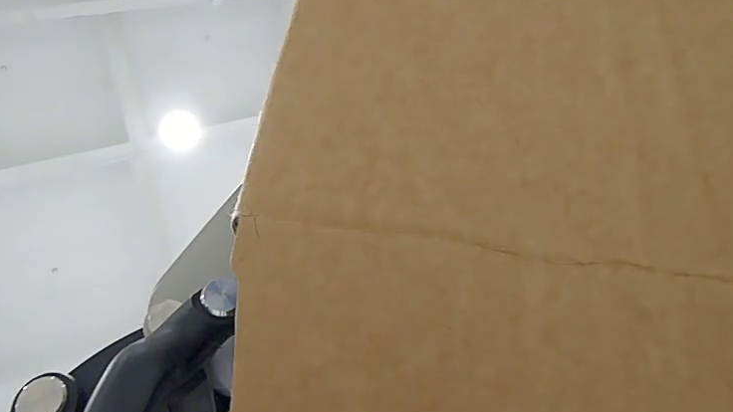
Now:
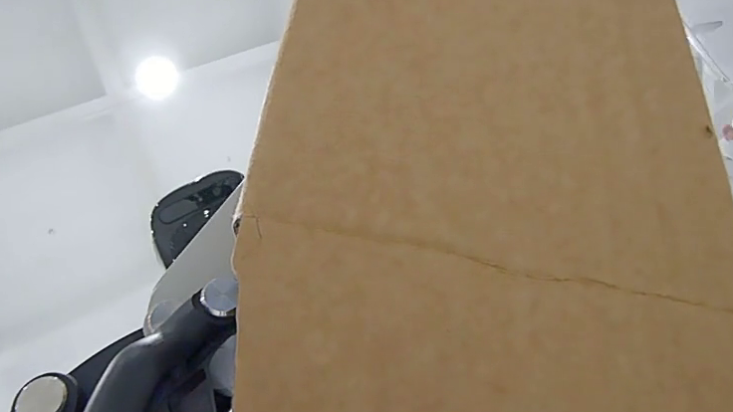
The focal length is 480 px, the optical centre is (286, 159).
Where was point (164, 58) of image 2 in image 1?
[189, 112]
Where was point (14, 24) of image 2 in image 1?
[51, 65]
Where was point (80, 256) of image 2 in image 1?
[78, 299]
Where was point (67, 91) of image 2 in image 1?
[91, 133]
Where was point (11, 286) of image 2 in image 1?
[5, 322]
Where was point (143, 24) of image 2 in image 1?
[173, 77]
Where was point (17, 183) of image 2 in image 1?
[28, 219]
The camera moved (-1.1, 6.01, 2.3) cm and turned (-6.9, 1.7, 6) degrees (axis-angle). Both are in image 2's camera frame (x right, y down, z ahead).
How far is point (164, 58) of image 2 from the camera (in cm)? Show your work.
Same point in image 1: (189, 112)
Lens distortion: small
Corrected for the turn = (189, 112) rotated by (6.9, -1.7, -6) degrees = (165, 64)
Disparity in y = 64 - 58 = 6 px, too small to triangulate
Depth by eye: about 569.0 cm
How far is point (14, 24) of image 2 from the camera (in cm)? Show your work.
Same point in image 1: (51, 65)
Lens distortion: small
Corrected for the turn = (51, 65) rotated by (6.9, -1.7, -6) degrees = (14, 29)
Disparity in y = 29 - 24 = 5 px, too small to triangulate
Depth by eye: about 528.6 cm
